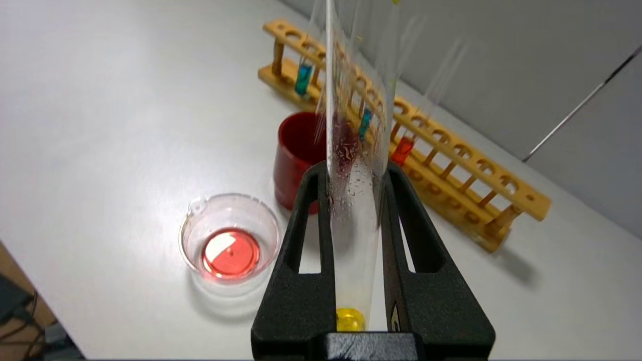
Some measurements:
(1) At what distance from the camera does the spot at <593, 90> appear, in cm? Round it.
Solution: 43 cm
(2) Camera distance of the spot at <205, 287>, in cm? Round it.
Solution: 30 cm
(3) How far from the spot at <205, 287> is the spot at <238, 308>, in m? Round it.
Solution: 0.04 m
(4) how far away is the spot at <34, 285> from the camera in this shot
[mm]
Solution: 269 mm
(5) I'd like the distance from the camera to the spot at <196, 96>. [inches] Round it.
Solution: 18 in
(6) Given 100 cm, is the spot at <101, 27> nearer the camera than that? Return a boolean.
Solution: true
